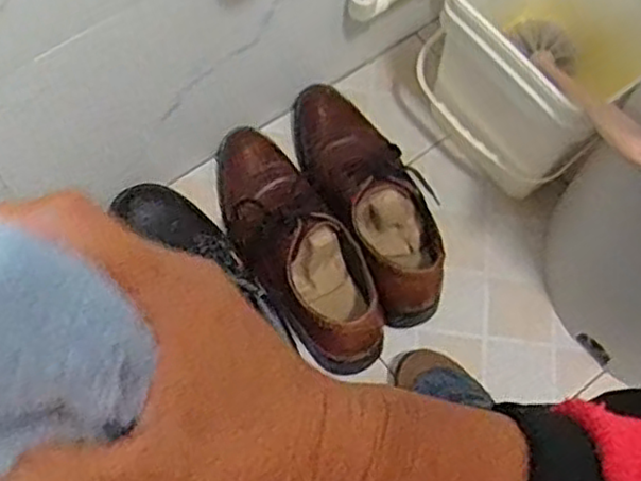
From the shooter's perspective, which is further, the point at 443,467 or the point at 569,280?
the point at 569,280

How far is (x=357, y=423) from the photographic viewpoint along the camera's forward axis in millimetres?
230

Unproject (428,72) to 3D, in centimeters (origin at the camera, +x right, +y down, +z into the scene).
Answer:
(11.7, -18.2, 83.2)

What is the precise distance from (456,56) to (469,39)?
3.6cm

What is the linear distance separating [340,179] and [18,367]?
63.6 centimetres

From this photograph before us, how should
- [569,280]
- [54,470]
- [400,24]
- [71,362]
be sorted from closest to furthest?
[71,362] → [54,470] → [569,280] → [400,24]

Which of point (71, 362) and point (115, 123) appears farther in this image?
point (115, 123)

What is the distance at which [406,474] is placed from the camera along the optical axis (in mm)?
227

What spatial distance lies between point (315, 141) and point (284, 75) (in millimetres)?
88

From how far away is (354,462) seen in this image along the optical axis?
0.224 metres

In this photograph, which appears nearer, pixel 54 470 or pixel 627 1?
pixel 54 470

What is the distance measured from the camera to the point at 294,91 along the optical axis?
2.884 feet

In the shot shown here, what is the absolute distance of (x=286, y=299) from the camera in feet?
2.449

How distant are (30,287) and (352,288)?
60.8 cm

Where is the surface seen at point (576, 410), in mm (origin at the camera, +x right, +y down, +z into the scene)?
(84, 56, 256)

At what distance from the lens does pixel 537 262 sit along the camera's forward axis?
82.5cm

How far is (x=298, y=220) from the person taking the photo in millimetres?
720

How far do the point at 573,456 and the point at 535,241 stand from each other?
61.8 cm

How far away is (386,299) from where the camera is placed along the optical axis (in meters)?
0.744

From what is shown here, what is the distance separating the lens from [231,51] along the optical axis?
2.436 ft

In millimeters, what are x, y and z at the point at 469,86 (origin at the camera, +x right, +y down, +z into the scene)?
(152, -157, 784)

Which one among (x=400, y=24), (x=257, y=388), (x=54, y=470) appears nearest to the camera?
(x=54, y=470)

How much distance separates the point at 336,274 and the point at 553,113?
0.826ft
